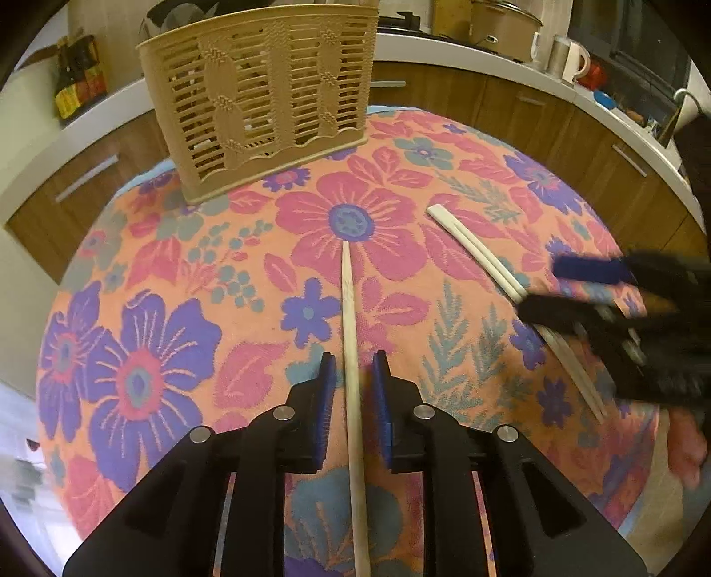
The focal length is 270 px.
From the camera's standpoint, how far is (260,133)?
17.8 centimetres

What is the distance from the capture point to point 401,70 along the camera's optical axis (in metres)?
0.35

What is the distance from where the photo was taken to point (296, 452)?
0.07 meters

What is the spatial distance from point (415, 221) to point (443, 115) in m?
0.46

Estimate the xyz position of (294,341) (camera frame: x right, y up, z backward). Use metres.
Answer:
(-0.031, -0.024, -0.136)

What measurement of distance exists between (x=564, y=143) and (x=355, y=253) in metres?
0.98

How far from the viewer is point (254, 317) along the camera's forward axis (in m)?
0.14

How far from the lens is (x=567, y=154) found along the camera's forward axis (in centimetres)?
63.1

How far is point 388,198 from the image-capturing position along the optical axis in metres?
0.20

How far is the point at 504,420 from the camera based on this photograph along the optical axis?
0.12 meters

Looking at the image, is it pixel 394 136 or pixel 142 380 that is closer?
pixel 142 380

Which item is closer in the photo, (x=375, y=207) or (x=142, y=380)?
(x=142, y=380)

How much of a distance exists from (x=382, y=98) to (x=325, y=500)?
1.737 ft

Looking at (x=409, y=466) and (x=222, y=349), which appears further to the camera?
(x=222, y=349)

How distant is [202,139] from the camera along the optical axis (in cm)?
15.4

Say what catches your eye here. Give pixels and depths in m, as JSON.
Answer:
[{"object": "single wooden chopstick", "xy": [351, 337], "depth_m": 0.135}, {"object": "flowered cloth", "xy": [178, 275], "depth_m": 0.153}, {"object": "tan slotted holder", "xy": [262, 98], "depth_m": 0.154}]

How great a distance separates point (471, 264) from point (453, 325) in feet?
0.16

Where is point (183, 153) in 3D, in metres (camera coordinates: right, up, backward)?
(-0.128, 0.105, -0.153)
